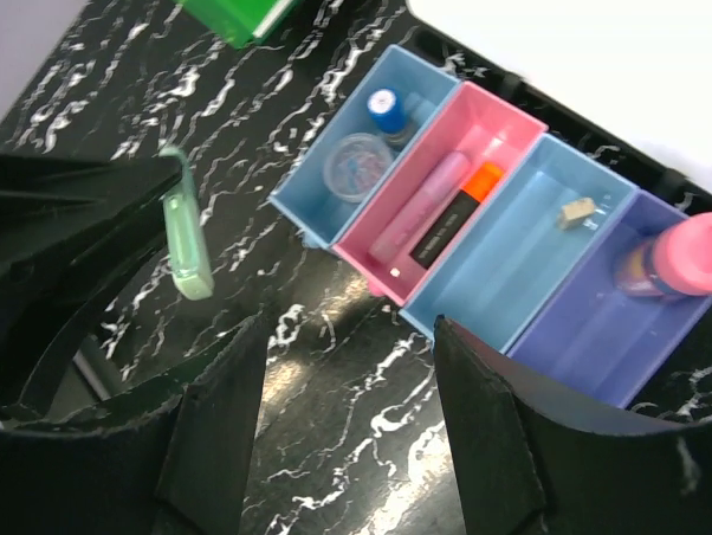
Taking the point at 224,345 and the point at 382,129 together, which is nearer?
the point at 224,345

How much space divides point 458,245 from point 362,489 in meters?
0.230

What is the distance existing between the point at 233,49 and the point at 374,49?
0.567ft

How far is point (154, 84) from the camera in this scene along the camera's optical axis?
560mm

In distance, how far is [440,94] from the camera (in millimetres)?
400

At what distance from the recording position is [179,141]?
0.533 m

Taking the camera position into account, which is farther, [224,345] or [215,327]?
[215,327]

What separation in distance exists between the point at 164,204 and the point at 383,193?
0.661 feet

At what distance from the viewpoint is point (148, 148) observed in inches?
21.50

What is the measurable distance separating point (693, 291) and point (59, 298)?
1.052 ft

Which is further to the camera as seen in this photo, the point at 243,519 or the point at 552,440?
the point at 243,519

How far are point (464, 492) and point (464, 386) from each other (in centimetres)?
2.6

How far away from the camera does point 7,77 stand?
63.4 cm

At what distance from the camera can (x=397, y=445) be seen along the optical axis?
1.313 ft

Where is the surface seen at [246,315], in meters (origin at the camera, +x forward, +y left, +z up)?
(0.468, 0.111, -0.048)

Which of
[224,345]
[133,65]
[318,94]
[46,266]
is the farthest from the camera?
[133,65]

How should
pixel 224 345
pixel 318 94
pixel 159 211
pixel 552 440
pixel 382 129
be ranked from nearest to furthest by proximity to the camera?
pixel 552 440 < pixel 224 345 < pixel 159 211 < pixel 382 129 < pixel 318 94

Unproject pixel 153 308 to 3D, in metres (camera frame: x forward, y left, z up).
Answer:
(0.507, 0.224, -0.045)

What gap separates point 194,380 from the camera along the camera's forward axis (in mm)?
93

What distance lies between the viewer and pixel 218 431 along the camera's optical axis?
0.098 metres

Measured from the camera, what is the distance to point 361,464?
1.338ft

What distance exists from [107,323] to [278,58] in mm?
356

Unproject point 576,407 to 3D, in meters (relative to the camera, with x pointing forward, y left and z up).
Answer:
(0.077, -0.037, -0.023)
